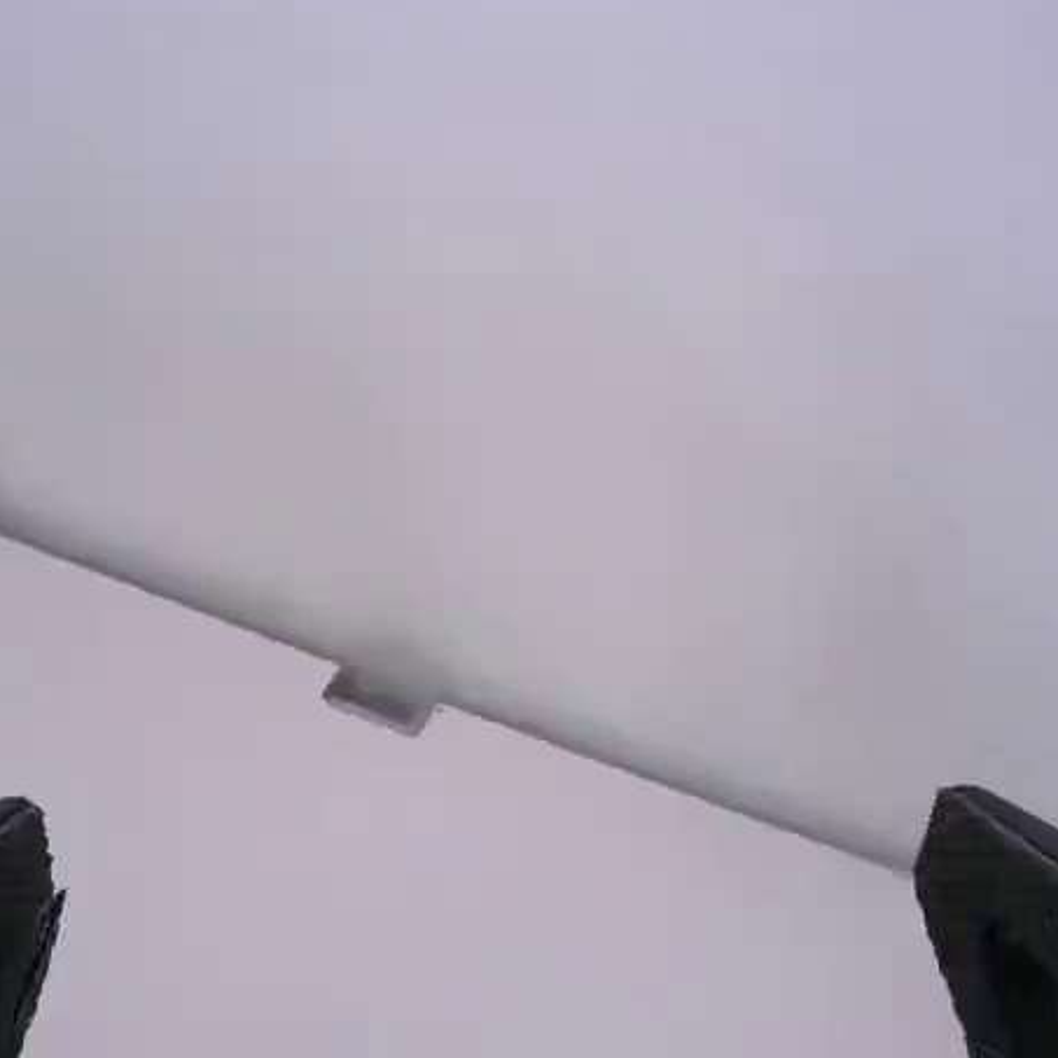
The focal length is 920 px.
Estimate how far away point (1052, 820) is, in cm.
47.3
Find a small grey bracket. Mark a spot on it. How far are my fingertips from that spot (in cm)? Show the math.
Where the fingertips would meet: pixel (490, 844), depth ≈ 9.5 cm
Small grey bracket: pixel (370, 701), depth ≈ 56.0 cm
Ahead = object depth - fingertip depth = 56.0 - 9.5 = 46.5 cm
Right of the fingertips ≈ -7.0 cm
Down from the fingertips ≈ 8.3 cm
Total distance = √(ahead² + right² + down²) = √(46.5² + (-7.0)² + 8.3²) = 47.8 cm
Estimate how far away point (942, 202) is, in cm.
33.9
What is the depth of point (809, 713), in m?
0.494
